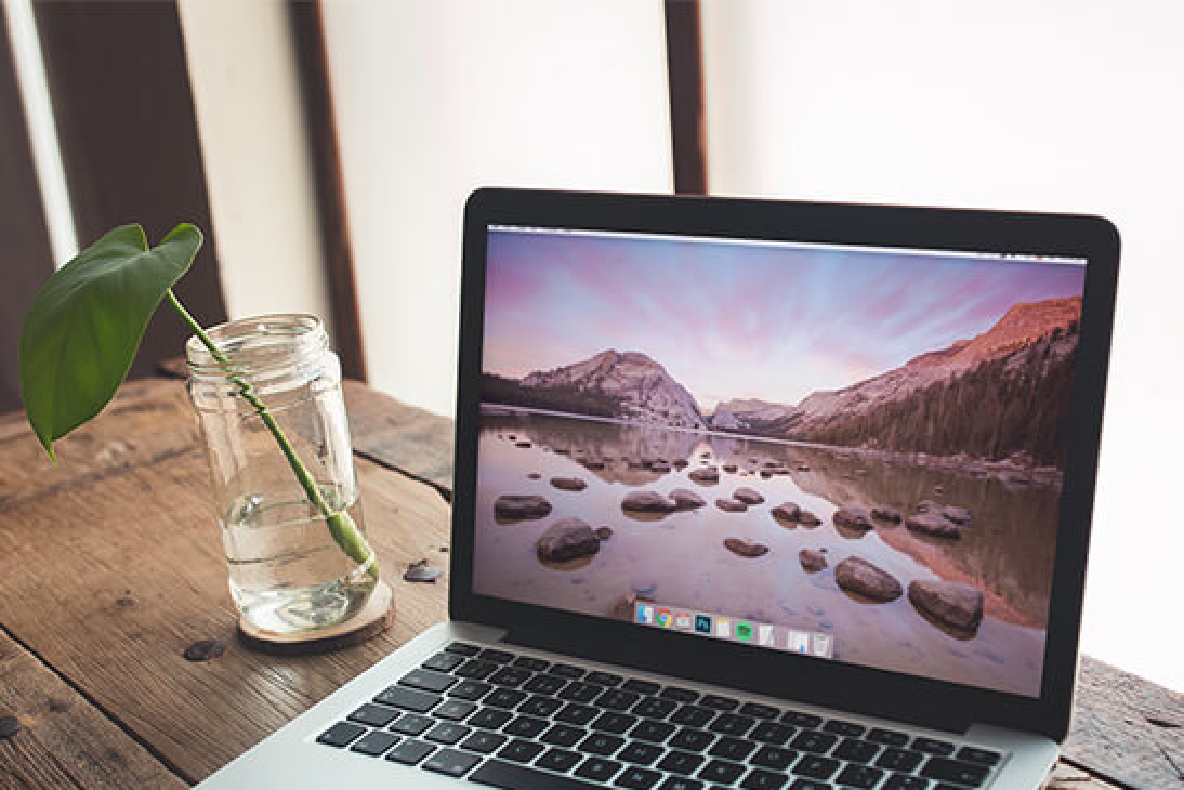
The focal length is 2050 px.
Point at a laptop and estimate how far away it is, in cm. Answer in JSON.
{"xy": [717, 613], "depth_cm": 88.8}
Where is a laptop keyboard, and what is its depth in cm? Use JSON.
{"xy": [674, 760], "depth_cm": 83.4}
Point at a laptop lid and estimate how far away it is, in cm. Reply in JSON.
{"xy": [788, 442], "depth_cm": 86.3}
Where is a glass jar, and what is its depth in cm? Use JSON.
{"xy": [286, 481], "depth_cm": 100.1}
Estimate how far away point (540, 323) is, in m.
0.917
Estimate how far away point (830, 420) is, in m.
0.852
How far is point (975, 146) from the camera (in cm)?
127.9
